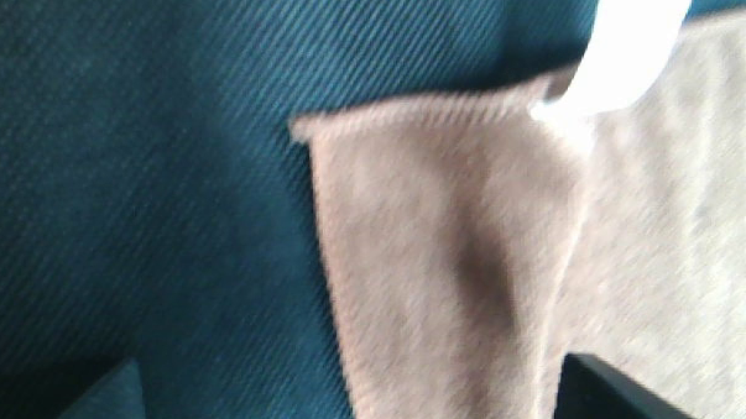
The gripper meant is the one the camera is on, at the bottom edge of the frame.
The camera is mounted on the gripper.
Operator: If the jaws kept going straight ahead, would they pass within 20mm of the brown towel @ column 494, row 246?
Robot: no
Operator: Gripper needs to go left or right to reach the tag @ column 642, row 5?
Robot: Right, I think.
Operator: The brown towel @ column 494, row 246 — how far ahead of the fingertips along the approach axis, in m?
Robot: 0.034m more.
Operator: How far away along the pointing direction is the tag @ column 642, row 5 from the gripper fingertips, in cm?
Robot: Approximately 6.0cm.
